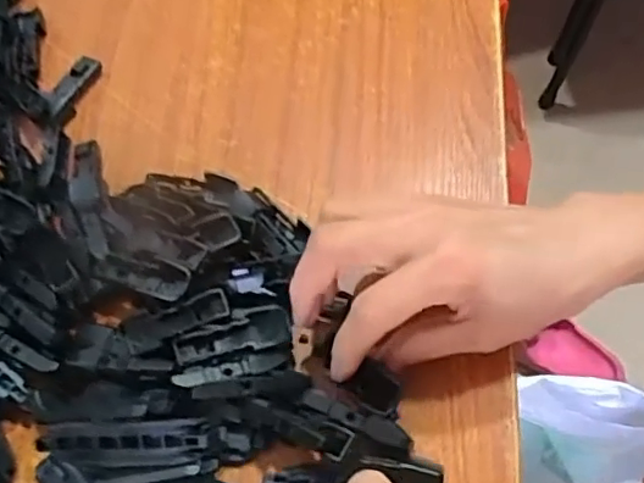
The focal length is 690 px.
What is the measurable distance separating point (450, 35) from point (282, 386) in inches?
9.21

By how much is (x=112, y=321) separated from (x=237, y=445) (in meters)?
0.095

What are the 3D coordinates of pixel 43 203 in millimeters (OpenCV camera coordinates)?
(-142, -18, 376)

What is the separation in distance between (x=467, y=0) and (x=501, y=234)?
0.207 m

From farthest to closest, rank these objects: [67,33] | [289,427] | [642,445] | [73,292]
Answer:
[642,445] → [67,33] → [73,292] → [289,427]

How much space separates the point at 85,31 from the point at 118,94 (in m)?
0.056

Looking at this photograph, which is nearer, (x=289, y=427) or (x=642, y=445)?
(x=289, y=427)

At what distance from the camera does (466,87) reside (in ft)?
1.279

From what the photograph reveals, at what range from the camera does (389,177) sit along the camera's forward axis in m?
0.367

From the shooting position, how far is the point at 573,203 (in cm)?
28.7

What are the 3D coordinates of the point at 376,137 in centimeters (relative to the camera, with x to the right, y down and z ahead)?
(3.2, -5.7, 38.5)

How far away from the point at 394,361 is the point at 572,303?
0.080 metres

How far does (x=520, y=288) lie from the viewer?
0.870 feet

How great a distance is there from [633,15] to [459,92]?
90.0cm

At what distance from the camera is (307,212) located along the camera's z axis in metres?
0.362

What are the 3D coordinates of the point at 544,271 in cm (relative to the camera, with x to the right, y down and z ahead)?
(9.1, 1.2, 27.0)

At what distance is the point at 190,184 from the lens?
14.73 inches

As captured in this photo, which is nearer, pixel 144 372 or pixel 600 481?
pixel 144 372

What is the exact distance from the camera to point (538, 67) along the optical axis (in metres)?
1.128

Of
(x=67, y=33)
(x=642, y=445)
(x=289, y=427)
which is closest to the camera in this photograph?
(x=289, y=427)

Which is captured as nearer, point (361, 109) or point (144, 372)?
point (144, 372)

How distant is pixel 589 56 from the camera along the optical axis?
1.148m

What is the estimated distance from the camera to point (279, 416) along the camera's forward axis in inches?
11.24
